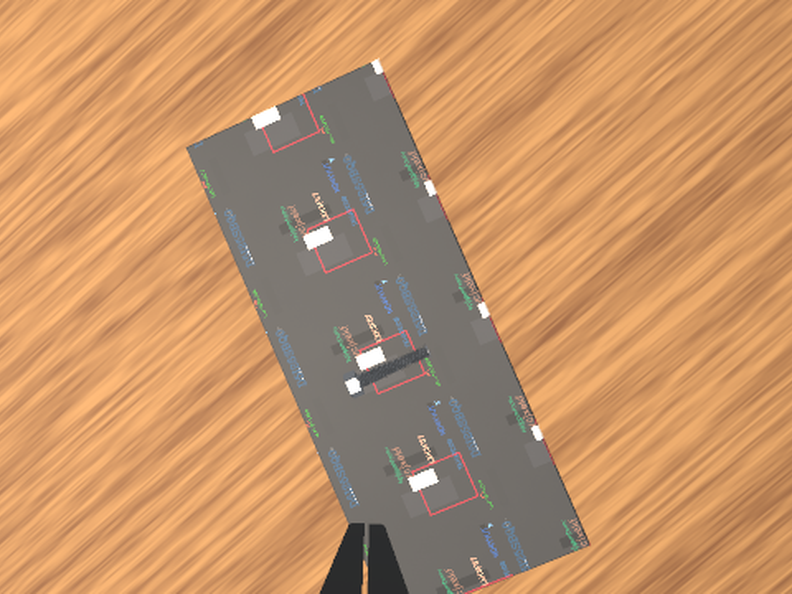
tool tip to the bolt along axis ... 98 millimetres
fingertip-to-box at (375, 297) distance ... 115 millimetres
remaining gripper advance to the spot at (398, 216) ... 119 millimetres
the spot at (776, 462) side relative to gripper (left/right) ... Right
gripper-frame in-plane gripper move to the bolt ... Right by 4 millimetres; up by 3 millimetres
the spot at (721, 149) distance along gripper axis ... 172 millimetres
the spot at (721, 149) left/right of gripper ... Right
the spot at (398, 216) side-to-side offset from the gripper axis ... Right by 11 millimetres
